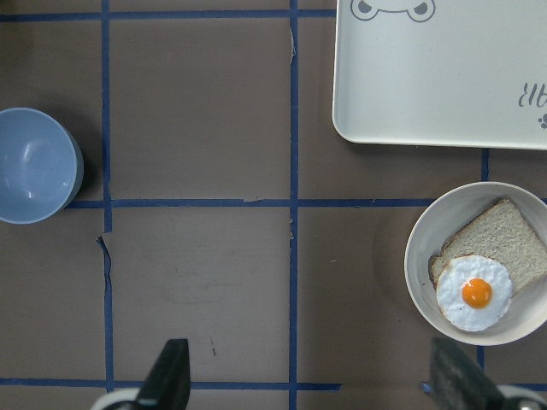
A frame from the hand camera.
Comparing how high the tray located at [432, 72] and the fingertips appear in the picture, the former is higher.
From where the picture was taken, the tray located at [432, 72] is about 49.4 cm away.
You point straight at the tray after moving 18.0 cm right and 18.6 cm up.
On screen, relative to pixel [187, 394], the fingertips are higher.
